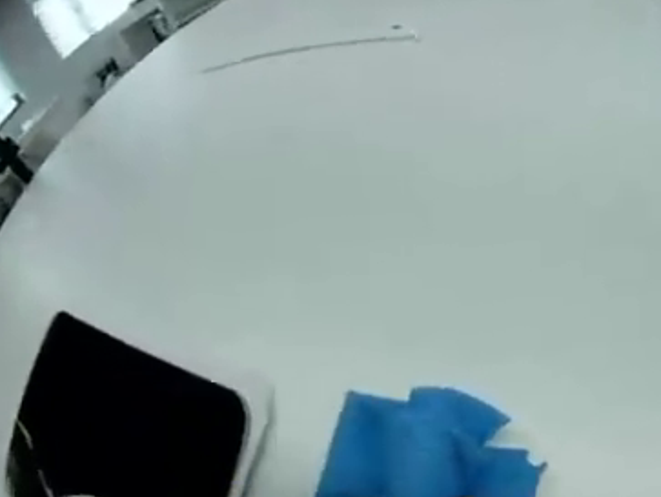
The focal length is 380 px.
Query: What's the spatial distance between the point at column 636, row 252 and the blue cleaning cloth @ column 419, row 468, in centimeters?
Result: Roughly 14.3cm in a straight line.
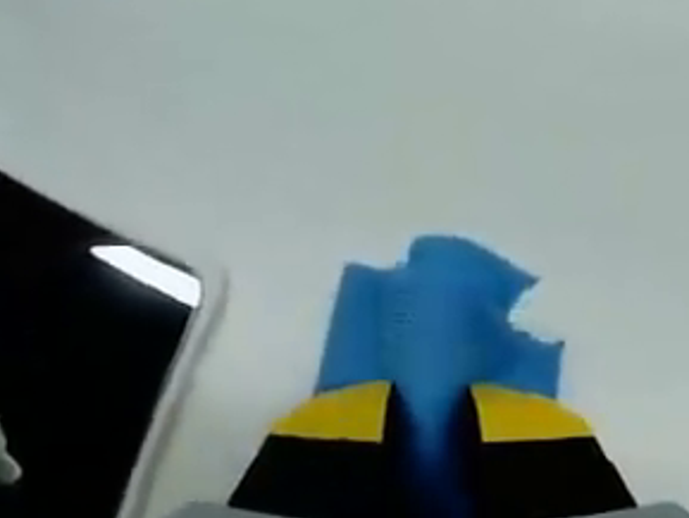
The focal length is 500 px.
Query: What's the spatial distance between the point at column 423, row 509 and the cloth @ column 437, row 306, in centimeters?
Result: Roughly 4.7cm in a straight line.
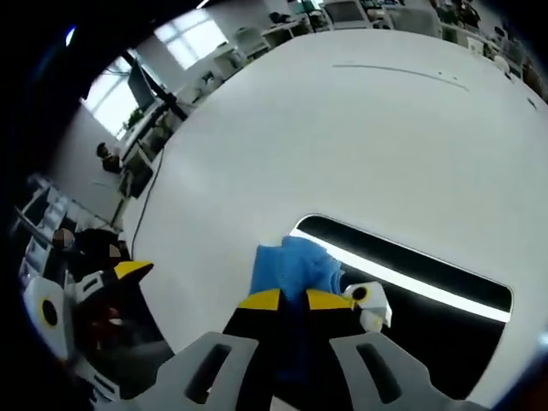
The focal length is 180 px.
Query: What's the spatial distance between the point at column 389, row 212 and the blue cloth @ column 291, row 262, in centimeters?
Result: Roughly 9.4cm in a straight line.
